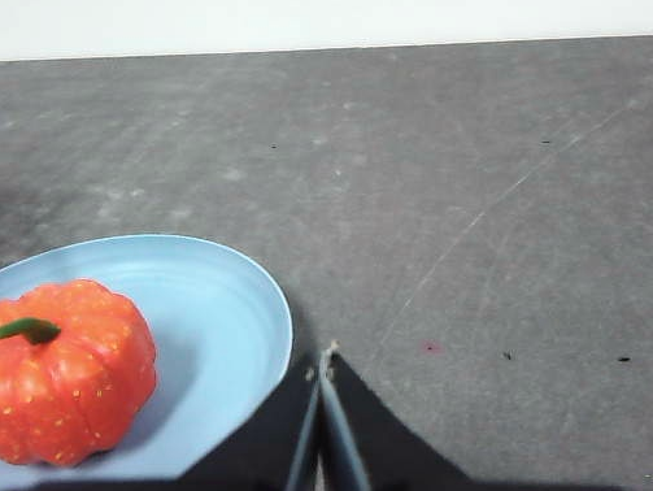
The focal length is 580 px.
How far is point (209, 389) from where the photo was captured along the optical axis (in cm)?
27.8

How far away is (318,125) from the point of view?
0.540m

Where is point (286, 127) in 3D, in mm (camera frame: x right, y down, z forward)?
(-37, -108, 540)

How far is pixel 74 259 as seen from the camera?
348 mm

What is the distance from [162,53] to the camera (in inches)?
30.53

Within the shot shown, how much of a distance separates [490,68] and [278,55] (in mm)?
260

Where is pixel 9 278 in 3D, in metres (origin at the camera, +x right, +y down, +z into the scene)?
(-0.180, 0.019, 0.332)

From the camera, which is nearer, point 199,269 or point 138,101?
point 199,269

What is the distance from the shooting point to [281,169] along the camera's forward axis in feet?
1.547

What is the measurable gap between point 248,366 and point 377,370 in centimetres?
6.3

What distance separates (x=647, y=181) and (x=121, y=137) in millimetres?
441

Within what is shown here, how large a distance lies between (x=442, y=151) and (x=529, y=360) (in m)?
0.233

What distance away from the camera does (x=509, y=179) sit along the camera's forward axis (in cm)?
42.9

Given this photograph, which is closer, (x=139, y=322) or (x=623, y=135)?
(x=139, y=322)

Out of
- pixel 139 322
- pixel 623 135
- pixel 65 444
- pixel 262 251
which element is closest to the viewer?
pixel 65 444

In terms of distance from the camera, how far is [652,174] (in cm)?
41.9

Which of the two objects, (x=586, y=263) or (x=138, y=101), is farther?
(x=138, y=101)

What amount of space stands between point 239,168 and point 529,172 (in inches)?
8.83

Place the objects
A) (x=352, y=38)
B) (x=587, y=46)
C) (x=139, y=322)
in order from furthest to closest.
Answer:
1. (x=352, y=38)
2. (x=587, y=46)
3. (x=139, y=322)

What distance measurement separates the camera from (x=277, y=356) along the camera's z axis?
27.8 cm

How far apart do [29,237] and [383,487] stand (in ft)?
1.322

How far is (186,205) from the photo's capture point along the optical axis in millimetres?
431

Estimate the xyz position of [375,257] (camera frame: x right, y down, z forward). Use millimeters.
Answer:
(30, 8, 361)
